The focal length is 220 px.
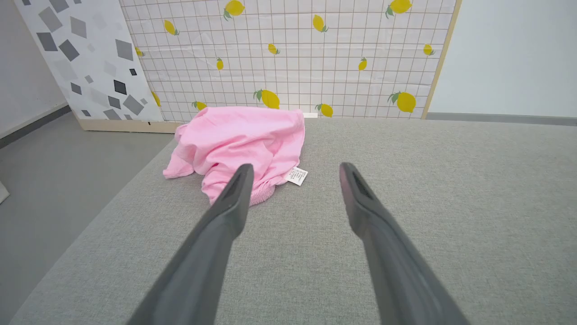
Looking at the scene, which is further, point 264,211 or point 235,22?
point 235,22

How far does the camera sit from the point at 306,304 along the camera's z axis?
195mm

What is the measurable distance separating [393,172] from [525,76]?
3.917 ft

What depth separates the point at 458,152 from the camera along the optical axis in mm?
348

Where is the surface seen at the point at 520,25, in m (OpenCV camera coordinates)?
(0.962, -0.528, 0.840)

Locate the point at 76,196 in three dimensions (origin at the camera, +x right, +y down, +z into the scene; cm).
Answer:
(-83.4, 16.8, 84.6)

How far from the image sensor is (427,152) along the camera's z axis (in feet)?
1.153

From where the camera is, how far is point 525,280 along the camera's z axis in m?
0.193

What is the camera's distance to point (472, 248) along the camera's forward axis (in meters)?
0.221

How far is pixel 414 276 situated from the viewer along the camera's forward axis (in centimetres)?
6.0

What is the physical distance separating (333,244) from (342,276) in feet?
0.107

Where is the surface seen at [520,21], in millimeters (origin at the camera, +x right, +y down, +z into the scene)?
(956, -540, 832)

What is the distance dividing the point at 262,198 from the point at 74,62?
1.285 metres

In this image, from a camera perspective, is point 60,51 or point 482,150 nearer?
point 482,150

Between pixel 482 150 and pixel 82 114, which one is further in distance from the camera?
pixel 82 114

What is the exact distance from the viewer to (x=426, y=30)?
767mm

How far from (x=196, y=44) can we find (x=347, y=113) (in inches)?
27.41

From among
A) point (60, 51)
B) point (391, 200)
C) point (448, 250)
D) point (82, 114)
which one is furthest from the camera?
point (82, 114)

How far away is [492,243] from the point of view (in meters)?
0.223

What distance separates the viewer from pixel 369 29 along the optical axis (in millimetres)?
790

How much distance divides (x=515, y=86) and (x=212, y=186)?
1407 mm

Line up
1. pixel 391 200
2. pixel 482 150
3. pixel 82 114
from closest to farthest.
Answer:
pixel 391 200 → pixel 482 150 → pixel 82 114

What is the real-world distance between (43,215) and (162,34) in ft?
2.707
